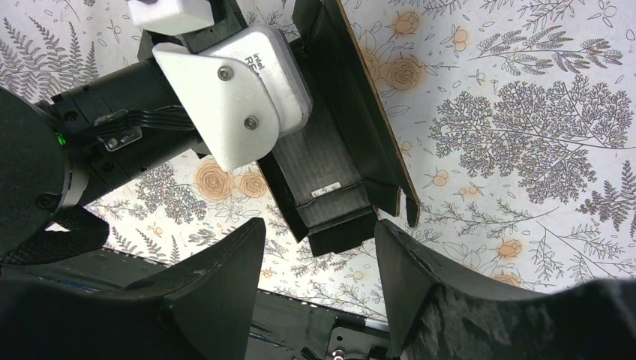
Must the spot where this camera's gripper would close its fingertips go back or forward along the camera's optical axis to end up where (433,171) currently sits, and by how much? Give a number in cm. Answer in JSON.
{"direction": "forward", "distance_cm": 14.2}

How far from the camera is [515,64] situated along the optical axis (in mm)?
260

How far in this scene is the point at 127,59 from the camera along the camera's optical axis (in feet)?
1.012

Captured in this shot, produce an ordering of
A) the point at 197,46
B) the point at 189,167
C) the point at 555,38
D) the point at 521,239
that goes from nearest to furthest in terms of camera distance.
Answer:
the point at 197,46 → the point at 555,38 → the point at 521,239 → the point at 189,167

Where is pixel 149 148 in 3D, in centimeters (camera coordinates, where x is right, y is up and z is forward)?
(-9.4, 1.9, 17.6)

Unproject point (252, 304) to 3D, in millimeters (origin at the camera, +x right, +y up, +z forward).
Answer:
(-26, -46, 124)

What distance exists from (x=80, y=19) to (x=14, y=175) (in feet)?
0.969

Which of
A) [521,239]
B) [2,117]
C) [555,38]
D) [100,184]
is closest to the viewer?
[2,117]

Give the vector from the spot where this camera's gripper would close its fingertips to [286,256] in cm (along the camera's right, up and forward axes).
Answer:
(-3.5, -5.6, 18.6)

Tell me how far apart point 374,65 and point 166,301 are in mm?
261

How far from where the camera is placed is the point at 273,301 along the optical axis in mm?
350

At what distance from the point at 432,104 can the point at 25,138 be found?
0.264 m

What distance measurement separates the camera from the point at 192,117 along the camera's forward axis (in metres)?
0.125

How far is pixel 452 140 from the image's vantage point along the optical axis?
0.925 ft

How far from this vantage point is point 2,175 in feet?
0.307

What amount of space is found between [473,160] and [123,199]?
356mm

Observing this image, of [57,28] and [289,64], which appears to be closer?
[289,64]

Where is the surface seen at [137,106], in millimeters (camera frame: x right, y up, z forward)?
(-95, 40, 167)

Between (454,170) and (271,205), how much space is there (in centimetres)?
17.4

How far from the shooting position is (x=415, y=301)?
86mm

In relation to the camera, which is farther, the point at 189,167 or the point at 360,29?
the point at 189,167

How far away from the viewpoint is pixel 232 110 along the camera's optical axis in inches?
4.83

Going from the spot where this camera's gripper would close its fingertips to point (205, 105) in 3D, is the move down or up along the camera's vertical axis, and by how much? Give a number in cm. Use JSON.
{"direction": "up", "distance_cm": 4.8}

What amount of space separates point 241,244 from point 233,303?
0.060 feet

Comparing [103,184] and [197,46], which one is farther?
[103,184]

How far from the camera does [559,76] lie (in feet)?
0.842

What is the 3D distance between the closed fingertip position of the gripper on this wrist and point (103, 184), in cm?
11.7
